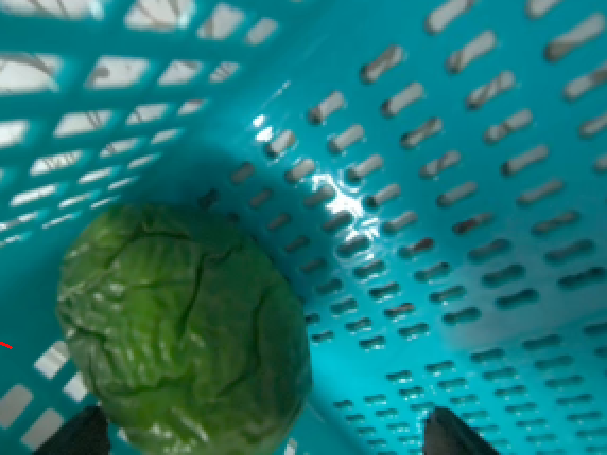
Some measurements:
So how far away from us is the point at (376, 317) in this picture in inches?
5.0
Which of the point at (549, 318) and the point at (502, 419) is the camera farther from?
point at (502, 419)
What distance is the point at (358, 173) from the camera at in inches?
4.0
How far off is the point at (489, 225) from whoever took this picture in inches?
4.0
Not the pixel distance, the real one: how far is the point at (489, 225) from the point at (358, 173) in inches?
1.5
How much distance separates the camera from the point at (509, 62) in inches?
3.1
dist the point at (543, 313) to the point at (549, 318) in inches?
0.1
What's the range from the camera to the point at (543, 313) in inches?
4.4
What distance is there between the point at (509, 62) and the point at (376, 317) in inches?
3.2
